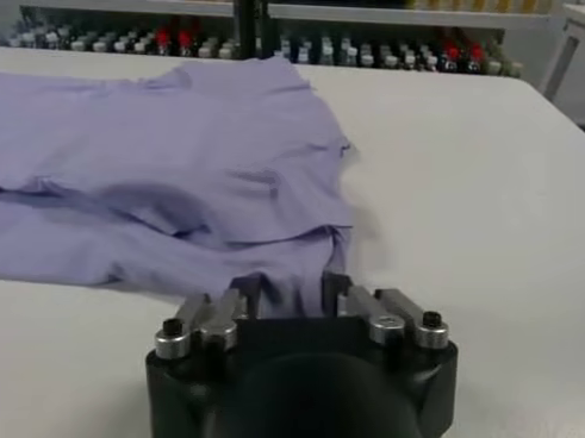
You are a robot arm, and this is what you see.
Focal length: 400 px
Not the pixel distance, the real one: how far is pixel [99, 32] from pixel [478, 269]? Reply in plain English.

In the real scene, pixel [99, 32] and pixel [478, 269] are separated by 1652mm, point to point.

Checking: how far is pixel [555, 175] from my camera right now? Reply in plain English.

The distance from the camera to pixel [555, 175] is 355mm.

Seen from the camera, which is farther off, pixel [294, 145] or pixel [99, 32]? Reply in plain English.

Out of pixel [294, 145] and pixel [99, 32], the one further from the camera is pixel [99, 32].

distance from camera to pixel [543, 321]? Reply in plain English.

In camera coordinates, pixel [543, 321] has a depth of 226mm.

